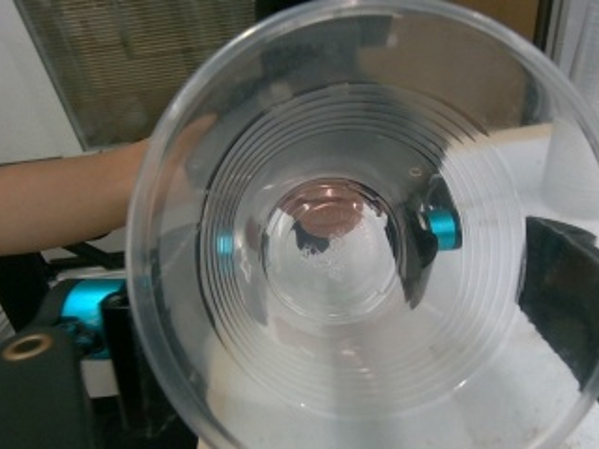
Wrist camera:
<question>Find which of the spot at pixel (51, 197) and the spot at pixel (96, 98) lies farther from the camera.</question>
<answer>spot at pixel (96, 98)</answer>
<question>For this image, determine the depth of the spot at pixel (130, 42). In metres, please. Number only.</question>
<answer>1.87</answer>
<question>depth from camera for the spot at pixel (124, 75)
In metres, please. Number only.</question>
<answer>1.94</answer>
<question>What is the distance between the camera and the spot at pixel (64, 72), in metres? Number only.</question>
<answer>1.91</answer>
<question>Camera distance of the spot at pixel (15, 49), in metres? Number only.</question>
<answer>1.86</answer>
